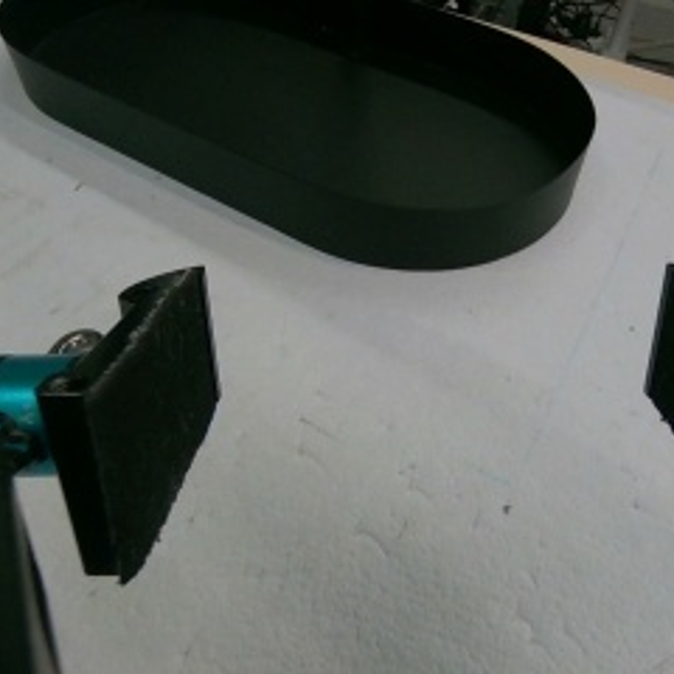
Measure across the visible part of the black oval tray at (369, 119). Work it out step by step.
Physical size ≈ 22.0 cm
Edge pixels: (91, 134), (591, 134)
Apparent size = 591 - 91 = 500 px
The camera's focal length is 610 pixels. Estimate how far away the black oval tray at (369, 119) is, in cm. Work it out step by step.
Distance = focal length · physical size / apparent size = 610 · 22.0 / 500 = 26.8 cm
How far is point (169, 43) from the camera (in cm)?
33.6
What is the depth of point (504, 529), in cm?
16.8
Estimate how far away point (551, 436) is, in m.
0.19
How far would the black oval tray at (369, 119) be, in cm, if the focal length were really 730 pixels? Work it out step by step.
Distance = focal length · physical size / apparent size = 730 · 22.0 / 500 = 32.1 cm
